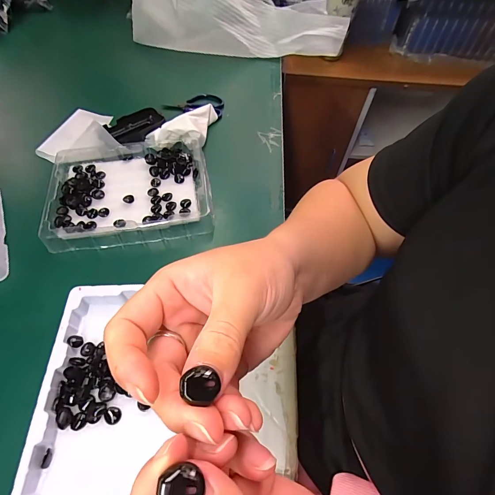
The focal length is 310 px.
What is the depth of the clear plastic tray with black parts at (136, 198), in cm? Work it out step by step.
Opposite edges: (44, 205), (211, 190)
Physical size ≈ 24.8 cm
Size in the image = sqrt((211 - 44)^2 + (205 - 190)^2) = 168 px
Distance from the camera = focal length * physical size / size in the image = 310 * 24.8 / 168 = 45.8 cm
